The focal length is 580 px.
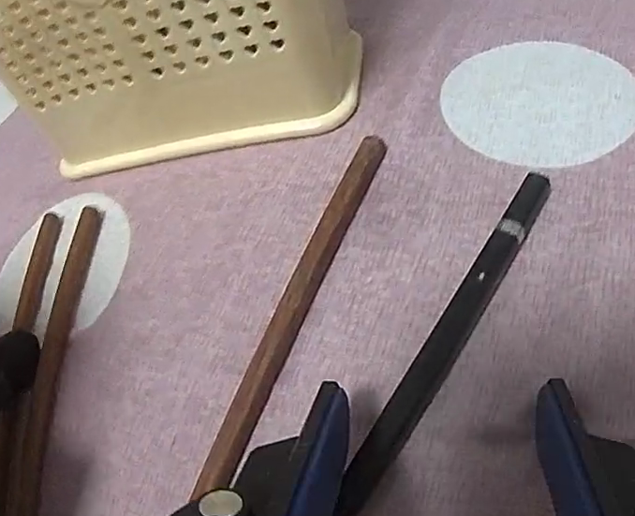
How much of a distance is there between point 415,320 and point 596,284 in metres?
0.048

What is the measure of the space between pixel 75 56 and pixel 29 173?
8.6 cm

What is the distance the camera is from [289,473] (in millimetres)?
87

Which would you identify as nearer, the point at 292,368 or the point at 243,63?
the point at 292,368

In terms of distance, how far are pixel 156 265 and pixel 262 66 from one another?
0.073 metres

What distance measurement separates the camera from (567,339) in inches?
5.09

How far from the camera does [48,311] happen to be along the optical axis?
0.192m

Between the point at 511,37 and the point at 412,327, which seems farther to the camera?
the point at 511,37

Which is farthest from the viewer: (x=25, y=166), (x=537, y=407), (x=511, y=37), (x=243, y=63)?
(x=25, y=166)

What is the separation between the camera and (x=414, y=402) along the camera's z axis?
131mm

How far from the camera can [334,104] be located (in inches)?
7.76

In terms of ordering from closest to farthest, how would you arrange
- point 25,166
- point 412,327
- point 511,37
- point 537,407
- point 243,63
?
point 537,407
point 412,327
point 243,63
point 511,37
point 25,166

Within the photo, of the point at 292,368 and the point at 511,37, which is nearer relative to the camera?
the point at 292,368

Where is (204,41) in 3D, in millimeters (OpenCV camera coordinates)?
(-39, -68, 174)

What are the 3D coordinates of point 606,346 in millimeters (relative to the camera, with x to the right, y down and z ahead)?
(69, 22, 125)

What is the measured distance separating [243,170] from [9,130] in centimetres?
17.6

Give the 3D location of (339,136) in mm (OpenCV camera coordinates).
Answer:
(7, -42, 196)

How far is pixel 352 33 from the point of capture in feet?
0.732

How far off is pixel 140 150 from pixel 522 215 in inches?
5.82

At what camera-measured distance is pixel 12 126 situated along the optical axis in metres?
0.286

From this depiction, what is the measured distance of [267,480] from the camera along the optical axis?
0.086m

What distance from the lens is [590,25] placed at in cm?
19.8

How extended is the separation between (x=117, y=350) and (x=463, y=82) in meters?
0.148
